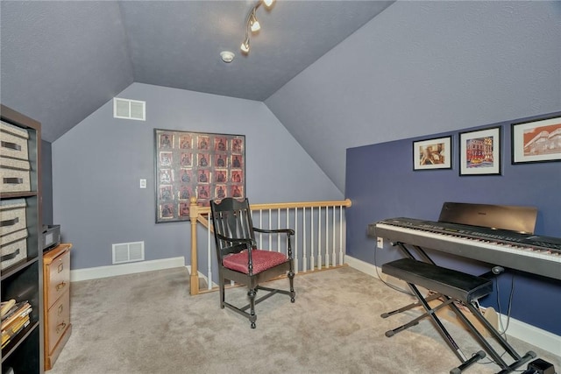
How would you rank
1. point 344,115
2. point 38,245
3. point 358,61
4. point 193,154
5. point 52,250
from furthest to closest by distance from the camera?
point 193,154, point 344,115, point 358,61, point 52,250, point 38,245

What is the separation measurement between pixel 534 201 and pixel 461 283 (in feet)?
2.96

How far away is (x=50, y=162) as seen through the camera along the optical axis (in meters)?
3.04

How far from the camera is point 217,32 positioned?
2330 mm

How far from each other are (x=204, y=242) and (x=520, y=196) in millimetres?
3418

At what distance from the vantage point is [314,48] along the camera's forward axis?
2.59 m

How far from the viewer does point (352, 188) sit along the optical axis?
3.71 m

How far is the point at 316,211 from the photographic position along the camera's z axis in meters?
4.60

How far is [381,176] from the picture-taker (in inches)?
128

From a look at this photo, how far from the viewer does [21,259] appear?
148 centimetres

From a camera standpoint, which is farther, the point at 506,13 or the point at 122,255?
the point at 122,255

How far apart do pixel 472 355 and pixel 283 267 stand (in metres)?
1.49

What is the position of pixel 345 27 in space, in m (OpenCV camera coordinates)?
(0.55, -1.35, 2.26)

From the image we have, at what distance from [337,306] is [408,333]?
0.63 meters

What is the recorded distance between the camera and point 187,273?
3463 millimetres

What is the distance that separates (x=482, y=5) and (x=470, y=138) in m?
1.09

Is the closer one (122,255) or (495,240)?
(495,240)

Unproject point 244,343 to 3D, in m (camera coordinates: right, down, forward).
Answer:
(-0.26, 1.14, 1.95)

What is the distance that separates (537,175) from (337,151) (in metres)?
2.21

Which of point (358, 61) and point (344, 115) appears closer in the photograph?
point (358, 61)

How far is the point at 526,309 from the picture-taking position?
6.56 feet

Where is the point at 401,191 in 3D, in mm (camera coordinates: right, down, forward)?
(1363, 50, 3023)

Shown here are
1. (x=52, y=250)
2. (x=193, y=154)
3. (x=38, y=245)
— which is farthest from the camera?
(x=193, y=154)
